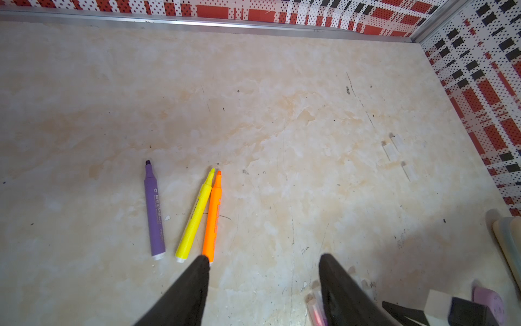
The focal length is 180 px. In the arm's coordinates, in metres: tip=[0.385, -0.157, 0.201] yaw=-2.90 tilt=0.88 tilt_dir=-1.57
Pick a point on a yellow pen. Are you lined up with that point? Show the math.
Yellow pen: at (188, 235)
Where the gripper would land if lowered straight down: (226, 248)
Error right in the picture ≈ -0.052 m
Error up in the picture ≈ 0.016 m
Picture right, in the arm's axes = (cos(yaw), sin(yaw)) = (cos(-2.90), sin(-2.90)) = (-0.971, -0.239)
Picture up, in the arm's axes = (-sin(yaw), cos(yaw)) = (0.239, -0.971)
Move = error right × picture right + error up × picture up = -0.052 × (-0.971, -0.239) + 0.016 × (0.239, -0.971) = (0.054, -0.003) m
Goal = tip + move = (0.385, -0.157) + (0.054, -0.003) = (0.439, -0.160) m
Distance to move = √(0.054² + (-0.003)²) = 0.054 m
Lined up (within 0.02 m)? 0.054 ≥ 0.02, so no
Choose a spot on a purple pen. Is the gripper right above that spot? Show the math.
Purple pen: at (151, 182)
Where the gripper would land if lowered straight down: (226, 248)
Error right in the picture ≈ -0.107 m
Error up in the picture ≈ 0.078 m
Picture right, in the arm's axes = (cos(yaw), sin(yaw)) = (cos(-2.90), sin(-2.90)) = (-0.971, -0.239)
Picture up, in the arm's axes = (-sin(yaw), cos(yaw)) = (0.239, -0.971)
Move = error right × picture right + error up × picture up = -0.107 × (-0.971, -0.239) + 0.078 × (0.239, -0.971) = (0.123, -0.050) m
Goal = tip + move = (0.385, -0.157) + (0.123, -0.050) = (0.508, -0.207) m
Distance to move = √(0.123² + (-0.050)²) = 0.133 m
Lined up (within 0.02 m)? 0.133 ≥ 0.02, so no
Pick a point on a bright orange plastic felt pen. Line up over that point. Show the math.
Bright orange plastic felt pen: at (210, 235)
Where the gripper would land if lowered straight down: (226, 248)
Error right in the picture ≈ -0.024 m
Error up in the picture ≈ 0.016 m
Picture right, in the arm's axes = (cos(yaw), sin(yaw)) = (cos(-2.90), sin(-2.90)) = (-0.971, -0.239)
Picture up, in the arm's axes = (-sin(yaw), cos(yaw)) = (0.239, -0.971)
Move = error right × picture right + error up × picture up = -0.024 × (-0.971, -0.239) + 0.016 × (0.239, -0.971) = (0.027, -0.010) m
Goal = tip + move = (0.385, -0.157) + (0.027, -0.010) = (0.412, -0.167) m
Distance to move = √(0.027² + (-0.010)²) = 0.029 m
Lined up already (within 0.02 m)? 0.029 ≥ 0.02, so no
